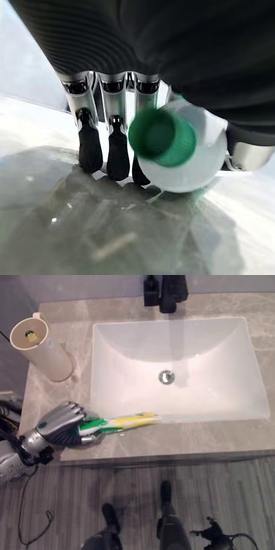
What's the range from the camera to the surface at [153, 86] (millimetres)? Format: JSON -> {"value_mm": 130}
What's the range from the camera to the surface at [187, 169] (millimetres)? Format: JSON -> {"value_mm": 116}
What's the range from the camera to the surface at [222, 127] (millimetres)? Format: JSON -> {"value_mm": 118}
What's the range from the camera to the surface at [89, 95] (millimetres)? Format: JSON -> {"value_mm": 136}
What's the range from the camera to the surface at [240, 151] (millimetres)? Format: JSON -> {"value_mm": 114}
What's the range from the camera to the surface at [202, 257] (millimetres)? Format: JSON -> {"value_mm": 115}
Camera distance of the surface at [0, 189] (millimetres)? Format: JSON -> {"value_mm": 108}
